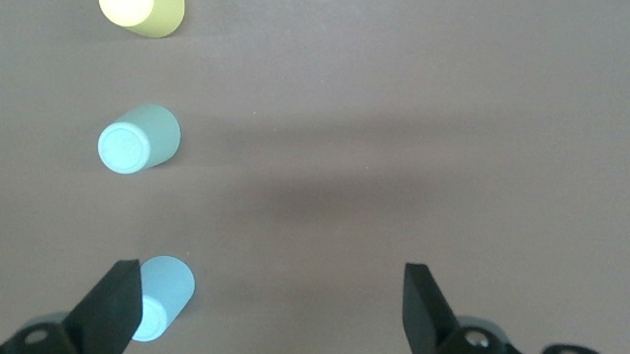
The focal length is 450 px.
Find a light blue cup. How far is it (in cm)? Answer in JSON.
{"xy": [144, 138], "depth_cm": 46.6}
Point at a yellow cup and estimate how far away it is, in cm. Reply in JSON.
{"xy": [141, 0], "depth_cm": 44.7}
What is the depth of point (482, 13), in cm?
52.8
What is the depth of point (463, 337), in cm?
10.6
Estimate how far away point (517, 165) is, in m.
0.552
